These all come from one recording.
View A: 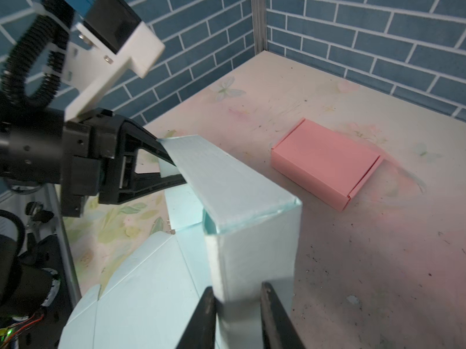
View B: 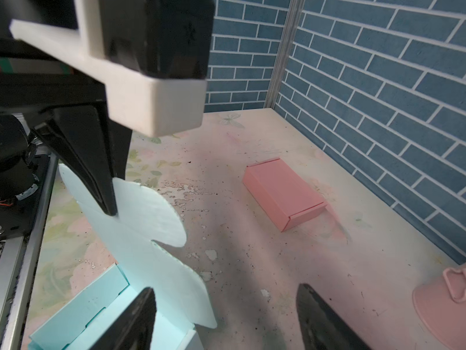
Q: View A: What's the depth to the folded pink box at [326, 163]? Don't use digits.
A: Thirty-three centimetres.
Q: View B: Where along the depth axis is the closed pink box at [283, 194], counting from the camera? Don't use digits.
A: Forty-one centimetres.
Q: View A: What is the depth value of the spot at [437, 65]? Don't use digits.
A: Thirty-nine centimetres.
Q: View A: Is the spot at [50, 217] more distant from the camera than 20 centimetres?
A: Yes.
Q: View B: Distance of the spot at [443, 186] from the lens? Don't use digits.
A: Forty-four centimetres.
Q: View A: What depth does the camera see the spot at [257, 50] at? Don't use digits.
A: Seventy-two centimetres.
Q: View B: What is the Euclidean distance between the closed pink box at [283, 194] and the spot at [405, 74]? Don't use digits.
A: Thirty-eight centimetres.
